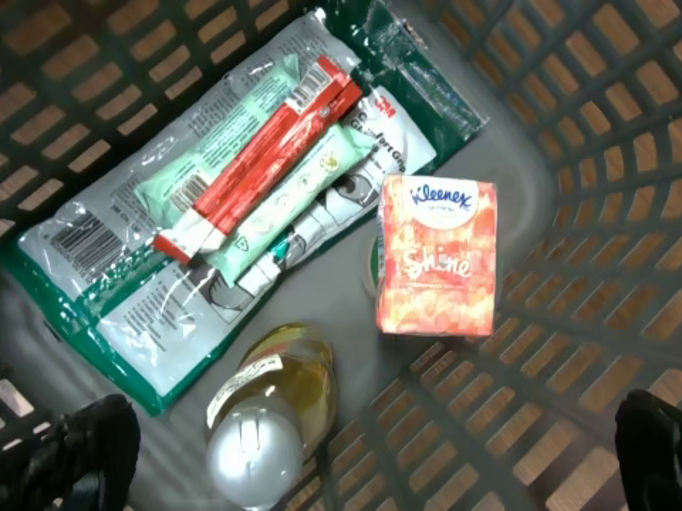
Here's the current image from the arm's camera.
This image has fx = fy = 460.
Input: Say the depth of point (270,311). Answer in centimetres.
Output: 31.2 cm from the camera.
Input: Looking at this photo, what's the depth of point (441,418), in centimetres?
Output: 22.7 cm.
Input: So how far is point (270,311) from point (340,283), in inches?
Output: Around 2.0 in, point to point.
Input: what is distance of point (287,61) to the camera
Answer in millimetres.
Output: About 290 mm from the camera.
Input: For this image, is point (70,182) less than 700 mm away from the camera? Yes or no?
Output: Yes.
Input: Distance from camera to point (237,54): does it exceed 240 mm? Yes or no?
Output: Yes.
